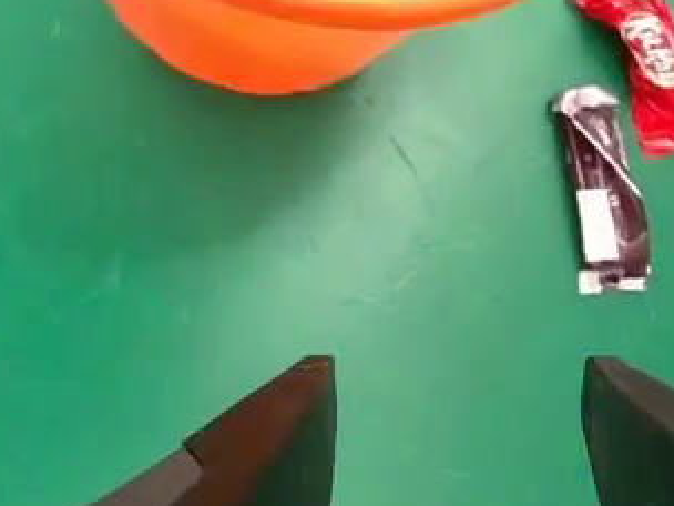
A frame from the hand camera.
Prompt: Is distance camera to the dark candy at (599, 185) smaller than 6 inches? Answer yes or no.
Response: no

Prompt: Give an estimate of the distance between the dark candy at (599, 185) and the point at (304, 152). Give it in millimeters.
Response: 121

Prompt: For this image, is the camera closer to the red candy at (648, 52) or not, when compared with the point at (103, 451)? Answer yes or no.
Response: no

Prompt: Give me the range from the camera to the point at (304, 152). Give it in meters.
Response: 0.274

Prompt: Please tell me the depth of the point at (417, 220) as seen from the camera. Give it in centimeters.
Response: 28.0

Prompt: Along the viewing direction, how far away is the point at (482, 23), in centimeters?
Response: 29.9

